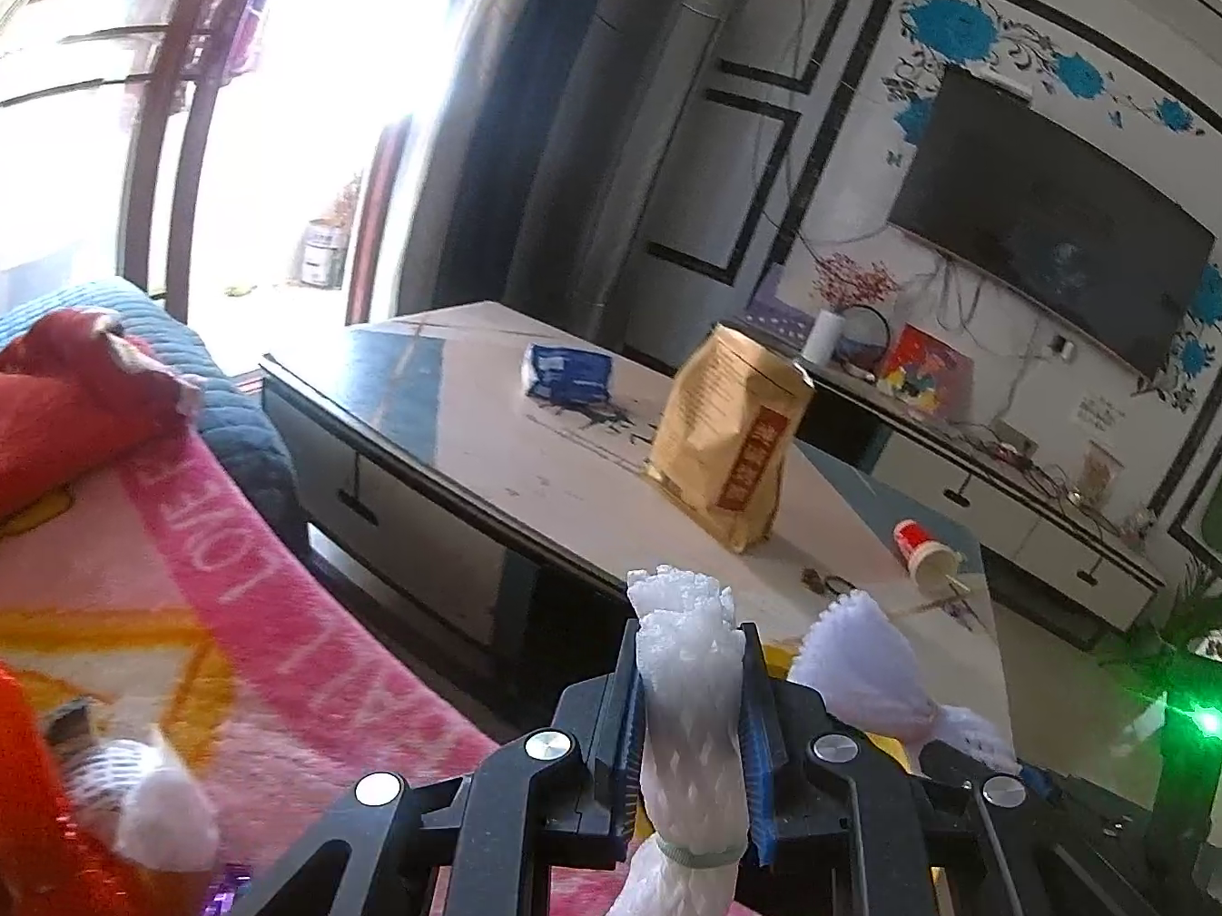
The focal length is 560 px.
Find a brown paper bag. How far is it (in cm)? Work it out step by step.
Location: (738, 399)
Endpoints: (700, 524), (757, 343)
Size in pixels = sqrt((757 - 700)^2 + (524 - 343)^2) = 190 px
Physical size: about 25.1 cm
Depth = focal length * physical size / size in pixels = 560 * 25.1 / 190 = 74.0 cm
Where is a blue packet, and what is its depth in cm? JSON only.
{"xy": [561, 375], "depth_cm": 93.9}
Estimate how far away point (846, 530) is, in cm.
90.9
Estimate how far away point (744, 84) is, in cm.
183.0
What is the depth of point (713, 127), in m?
1.948
